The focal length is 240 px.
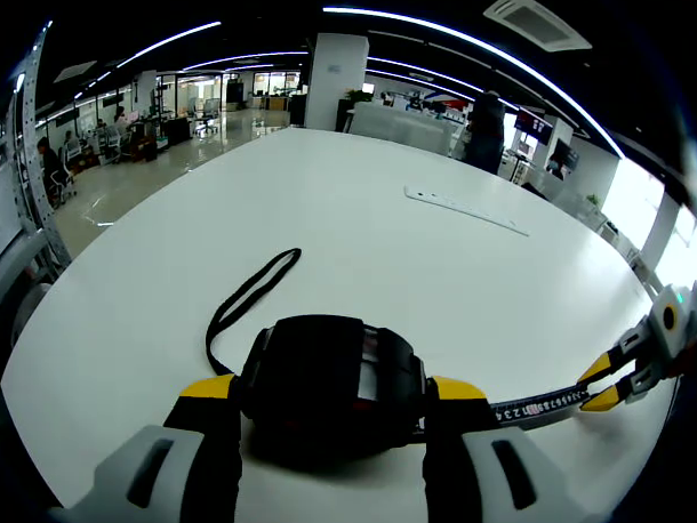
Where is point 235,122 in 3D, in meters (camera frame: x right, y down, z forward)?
(-2.496, -3.140, 4.308)

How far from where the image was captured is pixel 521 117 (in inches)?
83.32

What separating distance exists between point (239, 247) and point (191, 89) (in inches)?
257.95

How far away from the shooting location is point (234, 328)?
16.4cm

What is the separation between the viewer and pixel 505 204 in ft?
1.79

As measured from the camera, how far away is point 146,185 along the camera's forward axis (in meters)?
2.02

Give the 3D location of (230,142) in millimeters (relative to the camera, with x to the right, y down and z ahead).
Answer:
(-2042, -2100, 3450)

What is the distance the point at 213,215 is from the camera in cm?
28.1

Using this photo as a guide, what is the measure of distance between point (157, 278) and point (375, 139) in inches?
35.28

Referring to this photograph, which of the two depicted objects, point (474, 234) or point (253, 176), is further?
point (253, 176)

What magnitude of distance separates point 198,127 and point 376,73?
455.3cm

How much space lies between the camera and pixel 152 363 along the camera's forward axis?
0.12 metres

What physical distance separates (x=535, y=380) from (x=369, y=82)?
6.76 meters

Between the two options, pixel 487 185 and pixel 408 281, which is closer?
pixel 408 281

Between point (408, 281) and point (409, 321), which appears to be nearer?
point (409, 321)

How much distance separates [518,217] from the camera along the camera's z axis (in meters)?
0.49

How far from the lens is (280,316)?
0.593 ft

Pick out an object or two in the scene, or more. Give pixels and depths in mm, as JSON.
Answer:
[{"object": "black tape measure case", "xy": [331, 381], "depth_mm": 68}, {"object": "white power strip", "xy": [466, 210], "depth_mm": 427}]
